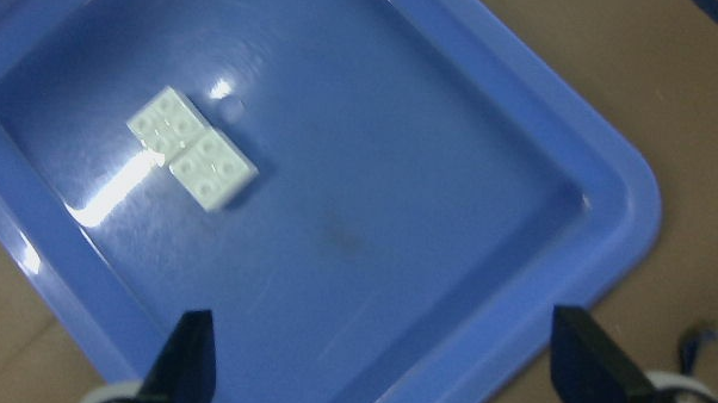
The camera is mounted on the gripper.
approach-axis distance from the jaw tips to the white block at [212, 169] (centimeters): 13
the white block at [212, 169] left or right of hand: left
